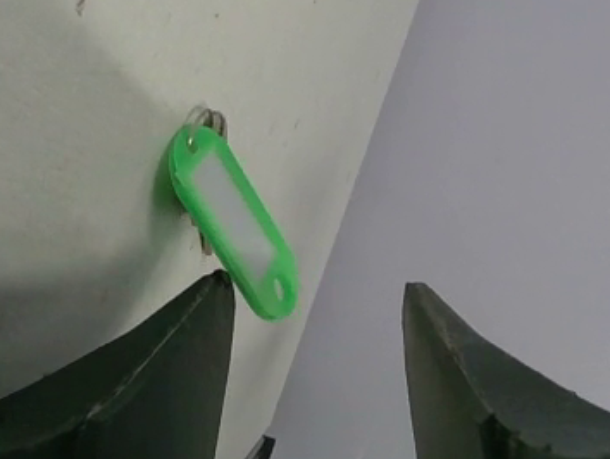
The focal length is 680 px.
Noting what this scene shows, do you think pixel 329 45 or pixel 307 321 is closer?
pixel 329 45

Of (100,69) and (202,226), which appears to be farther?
(202,226)

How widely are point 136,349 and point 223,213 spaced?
0.05 meters

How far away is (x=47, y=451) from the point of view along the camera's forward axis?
0.06 m

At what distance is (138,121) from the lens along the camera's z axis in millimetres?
120

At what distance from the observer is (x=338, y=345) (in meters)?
0.73

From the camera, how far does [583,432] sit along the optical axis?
0.07m

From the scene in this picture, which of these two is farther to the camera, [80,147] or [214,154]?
[214,154]

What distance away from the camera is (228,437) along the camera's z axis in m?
0.40

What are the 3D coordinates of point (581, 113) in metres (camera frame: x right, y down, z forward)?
(0.308, -0.129, 0.736)

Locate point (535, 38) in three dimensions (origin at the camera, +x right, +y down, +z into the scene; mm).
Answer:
(259, -214, 745)

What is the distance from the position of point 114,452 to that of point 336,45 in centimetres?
24.4

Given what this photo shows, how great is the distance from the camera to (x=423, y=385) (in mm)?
115

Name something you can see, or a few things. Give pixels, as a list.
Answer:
- green keyring [233, 223]

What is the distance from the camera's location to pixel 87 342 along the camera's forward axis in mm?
133

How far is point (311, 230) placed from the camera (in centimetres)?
44.6

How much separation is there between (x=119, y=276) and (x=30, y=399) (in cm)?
5.6

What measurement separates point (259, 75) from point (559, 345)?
62.6cm
